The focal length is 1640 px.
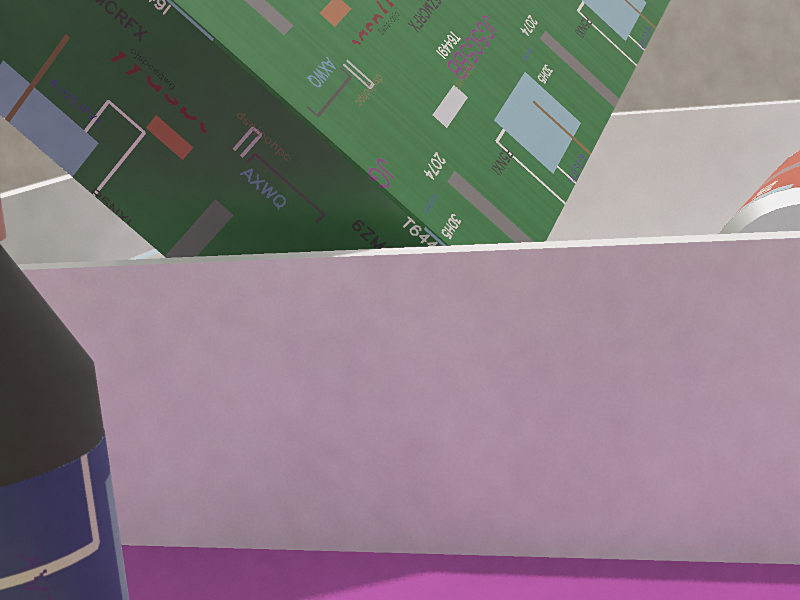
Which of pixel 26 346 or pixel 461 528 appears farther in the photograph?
pixel 461 528

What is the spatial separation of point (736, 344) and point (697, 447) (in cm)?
2.6

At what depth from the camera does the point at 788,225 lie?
1.517ft

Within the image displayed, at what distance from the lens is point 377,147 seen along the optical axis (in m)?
0.408

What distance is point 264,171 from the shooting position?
409 mm

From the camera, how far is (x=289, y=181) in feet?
1.339

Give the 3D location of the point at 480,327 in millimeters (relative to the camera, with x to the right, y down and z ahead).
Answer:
(19, 6, 385)

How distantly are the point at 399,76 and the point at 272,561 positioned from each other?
130 millimetres

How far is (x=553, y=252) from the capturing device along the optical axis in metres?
0.375

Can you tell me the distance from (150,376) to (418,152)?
0.293ft

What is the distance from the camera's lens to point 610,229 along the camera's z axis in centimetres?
67.1

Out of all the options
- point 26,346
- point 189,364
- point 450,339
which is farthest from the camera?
point 189,364

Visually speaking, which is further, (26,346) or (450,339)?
(450,339)

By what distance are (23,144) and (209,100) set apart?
3.734 meters

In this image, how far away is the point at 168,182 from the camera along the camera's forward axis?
0.421 meters

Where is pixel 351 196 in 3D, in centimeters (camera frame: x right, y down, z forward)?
(-1.2, -2.6, 40.4)

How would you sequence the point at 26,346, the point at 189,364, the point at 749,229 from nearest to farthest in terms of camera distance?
the point at 26,346 → the point at 189,364 → the point at 749,229

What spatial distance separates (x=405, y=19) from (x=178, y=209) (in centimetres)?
8.3

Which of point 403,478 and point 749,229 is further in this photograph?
point 749,229

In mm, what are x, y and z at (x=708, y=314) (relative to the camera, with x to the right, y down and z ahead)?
(69, 3, 365)

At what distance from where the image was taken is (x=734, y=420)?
0.369 m

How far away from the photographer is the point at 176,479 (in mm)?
423

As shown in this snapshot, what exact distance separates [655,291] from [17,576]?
170 mm
